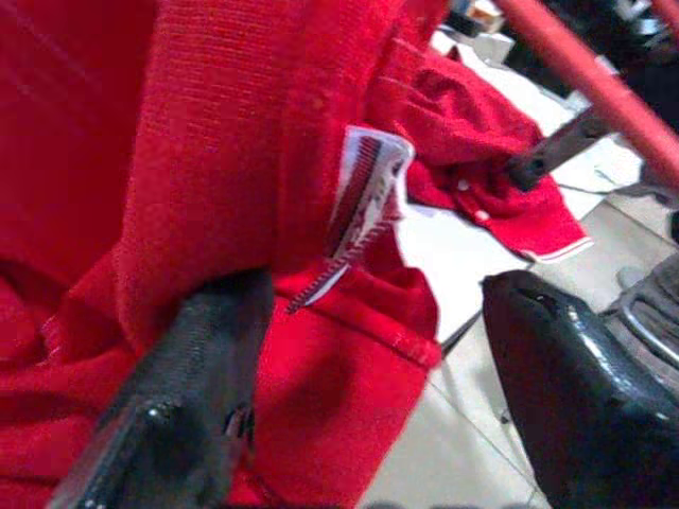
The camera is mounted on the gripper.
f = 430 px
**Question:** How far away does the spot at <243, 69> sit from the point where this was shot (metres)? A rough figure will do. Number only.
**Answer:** 0.07

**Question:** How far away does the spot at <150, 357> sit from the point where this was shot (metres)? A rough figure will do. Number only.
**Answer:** 0.06

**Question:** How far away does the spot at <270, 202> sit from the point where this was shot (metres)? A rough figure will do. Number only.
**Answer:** 0.08

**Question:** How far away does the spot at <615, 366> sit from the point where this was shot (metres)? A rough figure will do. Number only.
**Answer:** 0.06

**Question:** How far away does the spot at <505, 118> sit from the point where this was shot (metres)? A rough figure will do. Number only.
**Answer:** 0.38

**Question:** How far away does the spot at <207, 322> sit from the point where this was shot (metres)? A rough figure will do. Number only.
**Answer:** 0.07

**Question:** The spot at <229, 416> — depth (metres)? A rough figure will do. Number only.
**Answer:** 0.07

